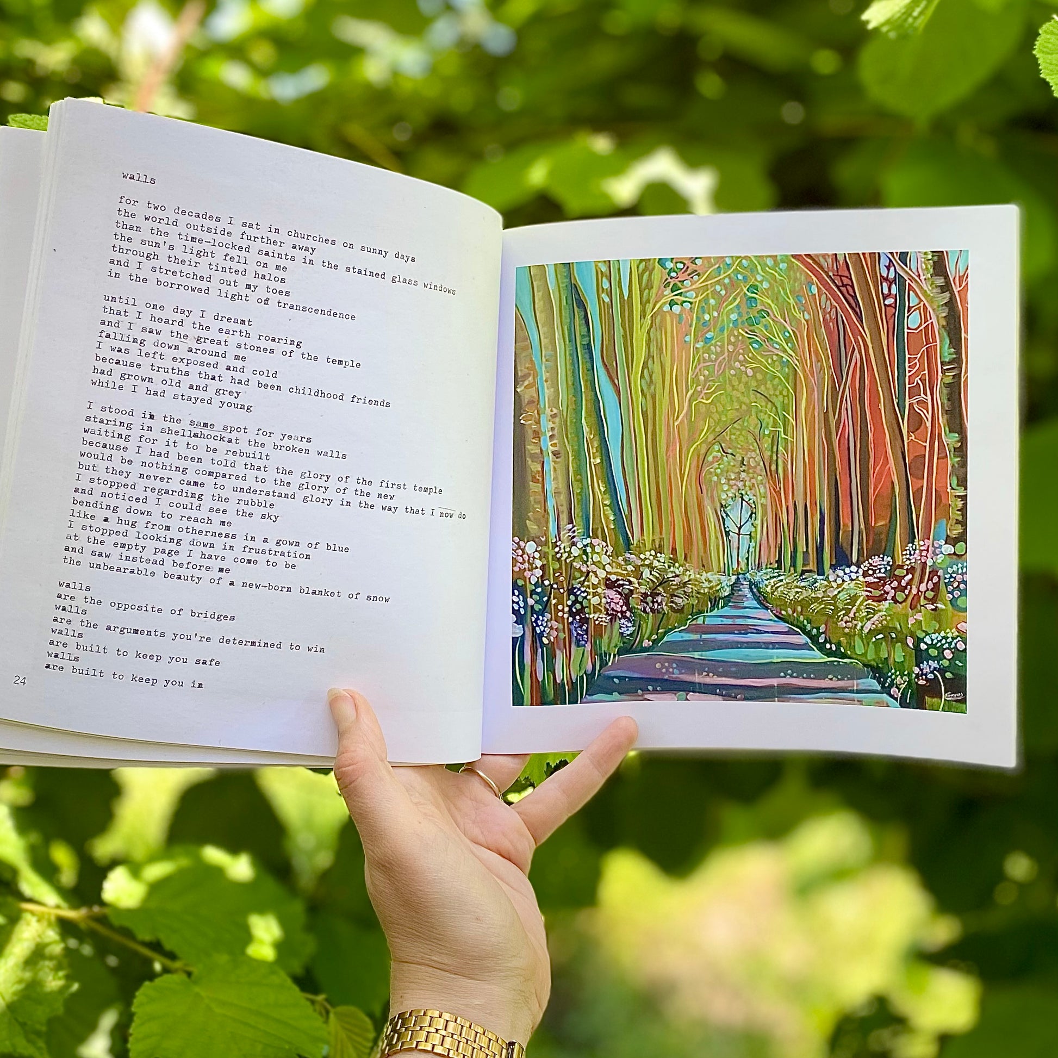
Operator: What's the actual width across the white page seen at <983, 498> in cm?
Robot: 20.3
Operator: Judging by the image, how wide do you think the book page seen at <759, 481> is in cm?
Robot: 21.4
